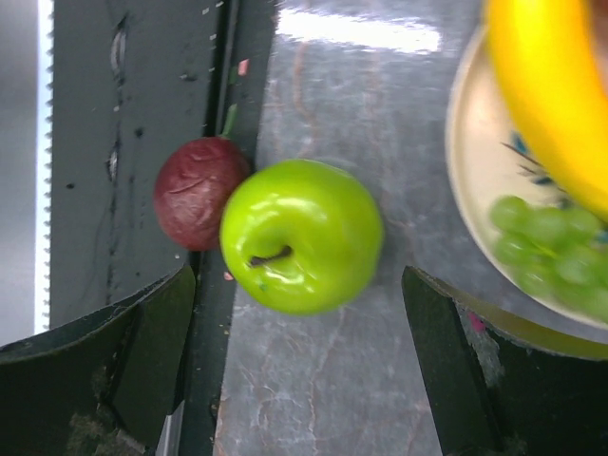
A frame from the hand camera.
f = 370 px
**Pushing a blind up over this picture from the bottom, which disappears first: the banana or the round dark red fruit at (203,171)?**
the round dark red fruit

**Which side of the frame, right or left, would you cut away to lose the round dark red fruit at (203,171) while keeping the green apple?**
left

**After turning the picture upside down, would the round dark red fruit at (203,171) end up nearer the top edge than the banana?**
yes

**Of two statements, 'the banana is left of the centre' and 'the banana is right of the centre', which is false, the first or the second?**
the first

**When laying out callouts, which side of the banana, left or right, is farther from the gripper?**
right

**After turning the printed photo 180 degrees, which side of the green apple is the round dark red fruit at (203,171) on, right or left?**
right

